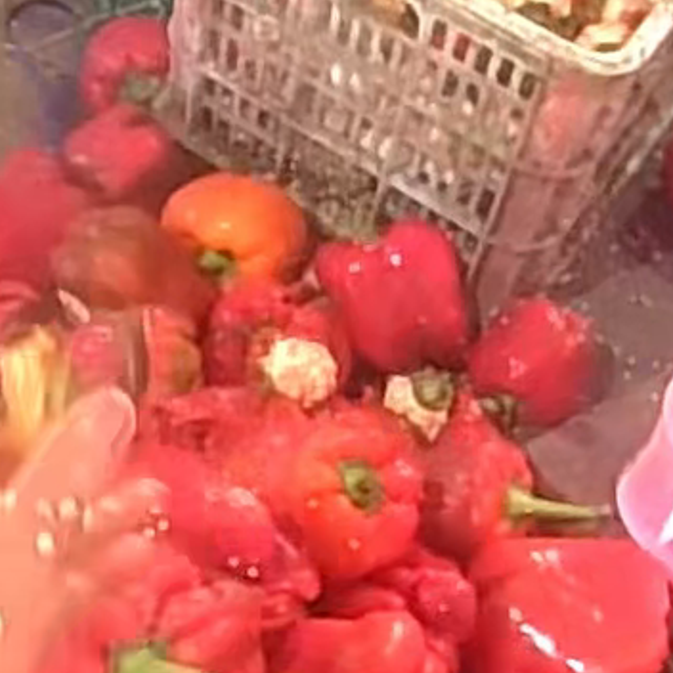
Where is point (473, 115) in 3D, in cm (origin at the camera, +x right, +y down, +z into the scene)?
(9.1, -14.7, 81.8)

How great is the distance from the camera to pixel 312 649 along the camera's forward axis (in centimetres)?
60.4

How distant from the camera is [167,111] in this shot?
1.011m

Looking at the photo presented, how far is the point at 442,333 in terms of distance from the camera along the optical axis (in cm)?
87.9

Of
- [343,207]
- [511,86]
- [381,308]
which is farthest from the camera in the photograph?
[343,207]

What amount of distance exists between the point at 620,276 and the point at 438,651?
1.465 feet

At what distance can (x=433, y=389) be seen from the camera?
0.845 metres

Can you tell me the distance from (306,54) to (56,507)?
60.2 centimetres

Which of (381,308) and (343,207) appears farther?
(343,207)

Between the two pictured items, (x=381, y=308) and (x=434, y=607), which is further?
(x=381, y=308)

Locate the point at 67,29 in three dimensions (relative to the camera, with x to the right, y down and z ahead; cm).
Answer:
(-23.9, -27.4, 110.8)

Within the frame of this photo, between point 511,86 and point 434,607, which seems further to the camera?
point 511,86

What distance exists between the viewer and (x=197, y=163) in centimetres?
97.1

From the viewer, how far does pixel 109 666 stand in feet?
1.780

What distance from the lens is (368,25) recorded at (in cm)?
82.5

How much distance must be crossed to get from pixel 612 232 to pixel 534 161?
224mm

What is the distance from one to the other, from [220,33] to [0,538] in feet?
2.118

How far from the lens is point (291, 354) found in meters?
0.793

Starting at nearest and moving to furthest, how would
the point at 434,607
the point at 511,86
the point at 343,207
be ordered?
the point at 434,607 < the point at 511,86 < the point at 343,207

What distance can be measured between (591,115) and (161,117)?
38.6 cm

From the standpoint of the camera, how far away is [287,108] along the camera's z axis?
91.7cm

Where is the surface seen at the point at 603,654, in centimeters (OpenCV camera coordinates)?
(13.6, 16.1, 64.3)

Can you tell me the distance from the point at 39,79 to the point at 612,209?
50.7 cm
